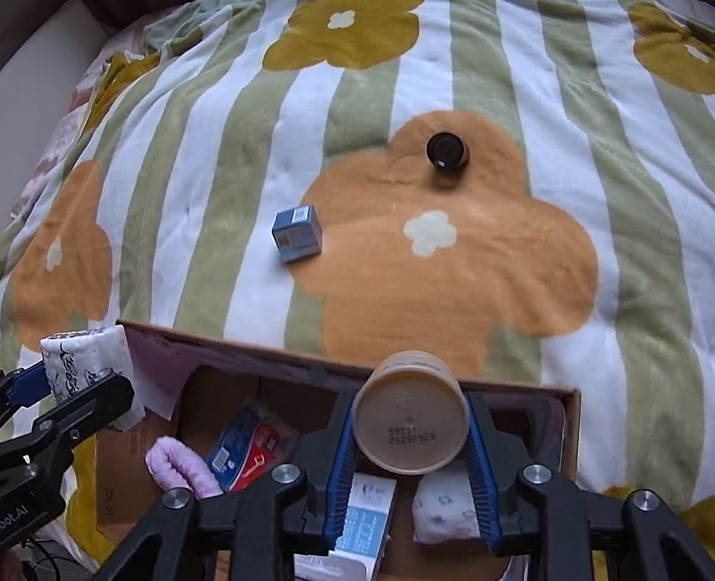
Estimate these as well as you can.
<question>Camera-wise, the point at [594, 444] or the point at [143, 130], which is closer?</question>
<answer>the point at [594, 444]</answer>
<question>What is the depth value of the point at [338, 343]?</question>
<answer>28.7cm</answer>
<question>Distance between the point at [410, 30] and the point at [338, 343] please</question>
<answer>43.7cm</answer>
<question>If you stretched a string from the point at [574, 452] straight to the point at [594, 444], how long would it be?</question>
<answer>8.7cm</answer>
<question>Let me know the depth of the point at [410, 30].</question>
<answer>42.4cm</answer>
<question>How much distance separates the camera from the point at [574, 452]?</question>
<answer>14.3cm</answer>
